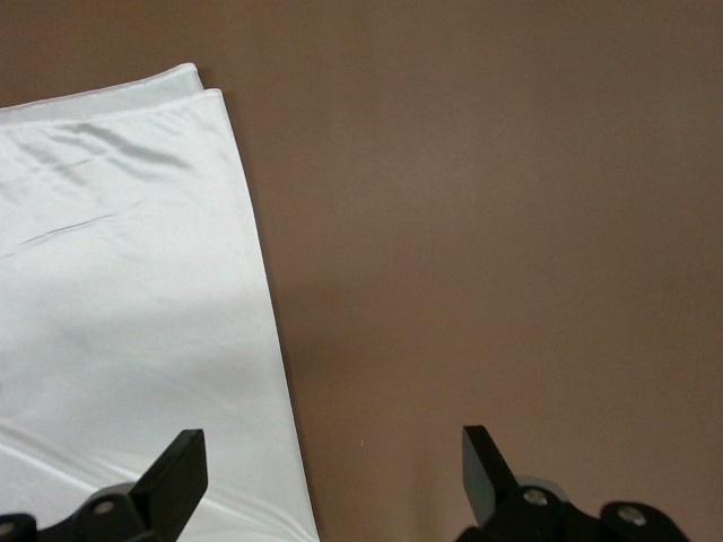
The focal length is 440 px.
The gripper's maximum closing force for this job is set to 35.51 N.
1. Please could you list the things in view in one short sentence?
A folded white cloth, a brown surface and two black gripper fingers are in view.
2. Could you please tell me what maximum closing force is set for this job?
35.51 N
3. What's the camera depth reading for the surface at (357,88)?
58.8 centimeters.
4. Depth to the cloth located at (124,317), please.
61.5 centimeters.
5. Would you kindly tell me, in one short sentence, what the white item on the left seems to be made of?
It seems to be made of a smooth, slightly shiny fabric.
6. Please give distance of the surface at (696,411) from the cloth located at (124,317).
86.4 centimeters.
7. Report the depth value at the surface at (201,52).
57.6 centimeters.
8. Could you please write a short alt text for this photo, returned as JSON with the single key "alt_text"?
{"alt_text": "A folded white cloth on a plain brown surface, with two black gripper fingers at the bottom edge."}
